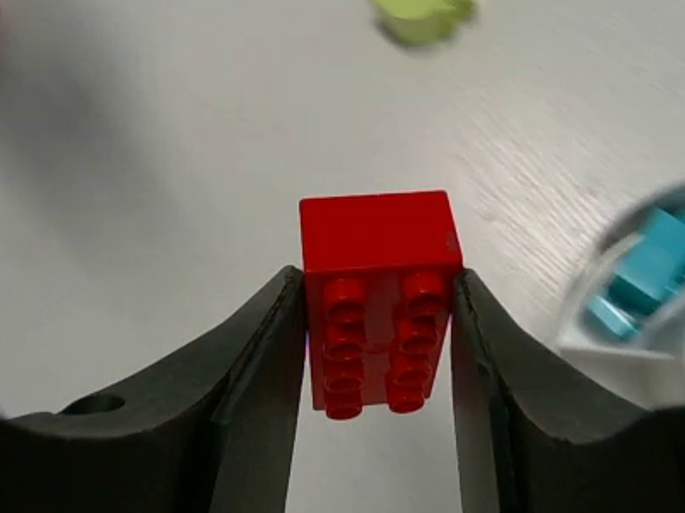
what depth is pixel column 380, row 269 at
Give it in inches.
5.1 inches
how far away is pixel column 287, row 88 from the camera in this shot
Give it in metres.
0.409 metres
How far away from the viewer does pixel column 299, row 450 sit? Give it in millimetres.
367 millimetres
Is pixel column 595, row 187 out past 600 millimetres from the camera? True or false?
false
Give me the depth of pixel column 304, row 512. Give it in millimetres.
360 millimetres
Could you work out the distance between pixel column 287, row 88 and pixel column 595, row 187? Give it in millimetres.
192 millimetres
